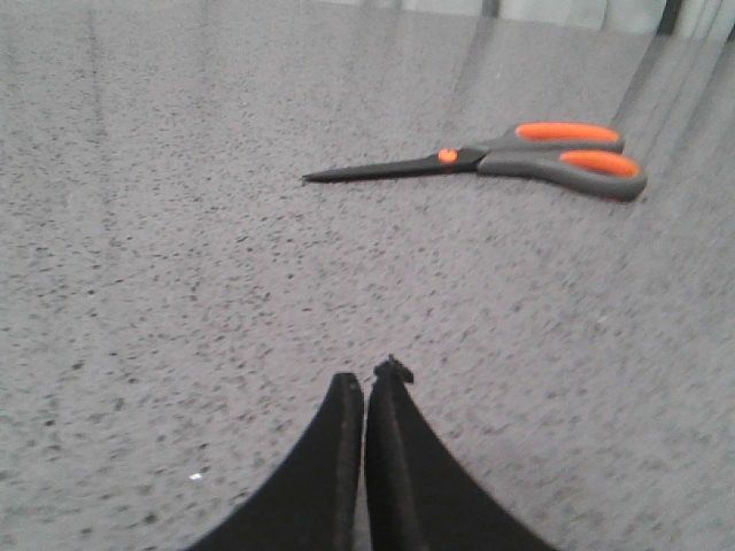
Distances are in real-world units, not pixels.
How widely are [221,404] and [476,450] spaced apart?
73 millimetres

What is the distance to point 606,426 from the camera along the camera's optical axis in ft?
0.57

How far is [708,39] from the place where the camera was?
0.69m

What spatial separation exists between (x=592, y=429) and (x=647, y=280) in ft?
0.32

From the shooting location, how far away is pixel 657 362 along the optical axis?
0.666ft

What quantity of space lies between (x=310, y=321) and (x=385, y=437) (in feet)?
0.35

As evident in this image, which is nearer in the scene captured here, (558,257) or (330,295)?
(330,295)

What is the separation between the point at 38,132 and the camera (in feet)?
0.90

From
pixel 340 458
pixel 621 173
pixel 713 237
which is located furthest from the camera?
pixel 621 173

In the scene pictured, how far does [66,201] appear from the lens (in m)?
0.23

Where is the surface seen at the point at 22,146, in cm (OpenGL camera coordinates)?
(-15.7, 4.8, -26.0)

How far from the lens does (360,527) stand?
0.459ft

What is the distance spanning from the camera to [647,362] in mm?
202

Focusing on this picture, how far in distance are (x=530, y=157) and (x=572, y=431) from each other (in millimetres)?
180

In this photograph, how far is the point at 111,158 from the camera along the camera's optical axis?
26.3 cm

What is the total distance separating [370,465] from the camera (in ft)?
0.34

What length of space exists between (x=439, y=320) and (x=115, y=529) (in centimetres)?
11.8

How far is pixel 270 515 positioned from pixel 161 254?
162 millimetres

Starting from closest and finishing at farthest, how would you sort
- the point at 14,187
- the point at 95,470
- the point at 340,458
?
the point at 340,458 < the point at 95,470 < the point at 14,187

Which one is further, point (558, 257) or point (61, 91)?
point (61, 91)

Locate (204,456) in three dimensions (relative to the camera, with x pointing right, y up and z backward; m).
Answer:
(-0.042, -0.053, -0.148)

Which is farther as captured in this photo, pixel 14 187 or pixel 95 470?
pixel 14 187

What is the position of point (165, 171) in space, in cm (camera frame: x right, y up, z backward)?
(-9.3, 3.7, -26.1)
